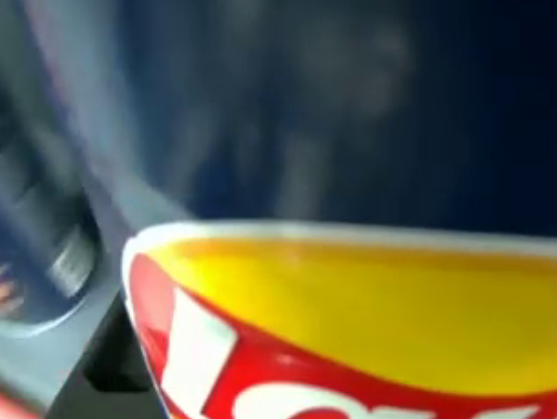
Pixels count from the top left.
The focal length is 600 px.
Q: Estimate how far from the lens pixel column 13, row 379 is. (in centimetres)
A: 29.4 cm
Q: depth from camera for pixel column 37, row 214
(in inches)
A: 9.2 in
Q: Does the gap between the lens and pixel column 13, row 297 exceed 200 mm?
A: yes
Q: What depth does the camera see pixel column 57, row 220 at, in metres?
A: 0.251 m
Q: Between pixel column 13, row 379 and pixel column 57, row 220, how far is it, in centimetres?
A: 9.9 cm
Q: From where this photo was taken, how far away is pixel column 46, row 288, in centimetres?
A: 26.1 cm
